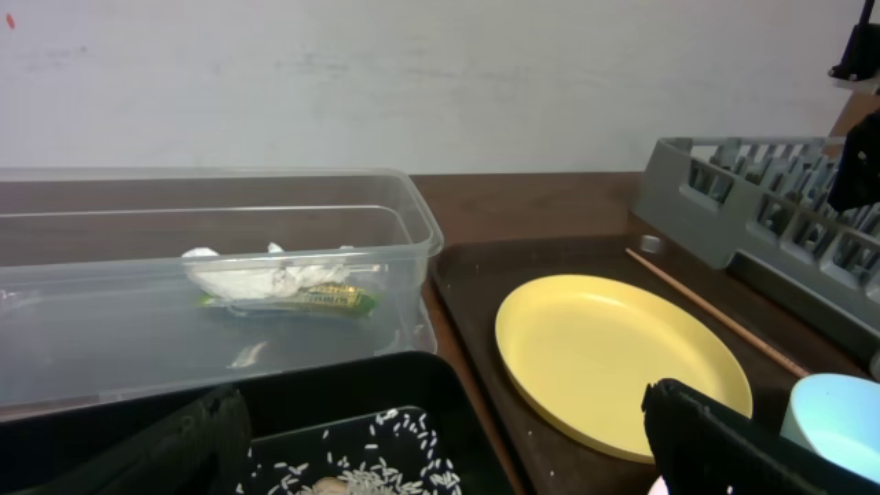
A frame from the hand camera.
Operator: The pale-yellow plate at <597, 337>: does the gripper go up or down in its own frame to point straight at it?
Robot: down
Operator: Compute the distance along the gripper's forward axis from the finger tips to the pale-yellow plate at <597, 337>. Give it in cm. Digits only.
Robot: 22.8
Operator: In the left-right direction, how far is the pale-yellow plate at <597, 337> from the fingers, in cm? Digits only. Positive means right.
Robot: 12.7
